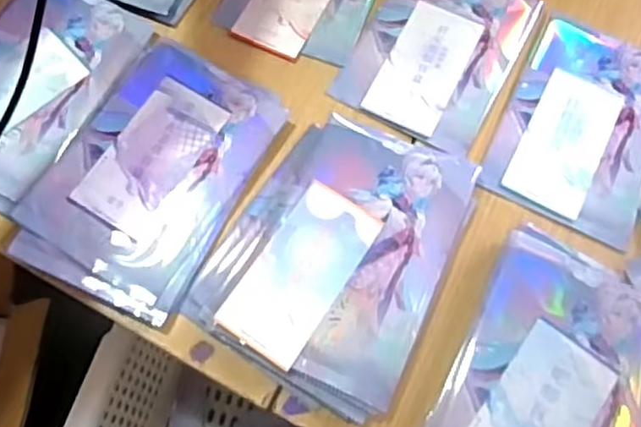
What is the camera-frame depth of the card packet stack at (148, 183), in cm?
48.3
